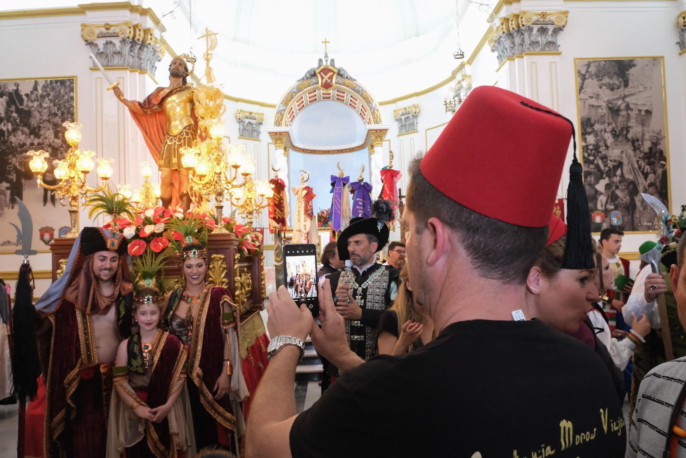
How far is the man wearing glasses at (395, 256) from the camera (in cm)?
543.0
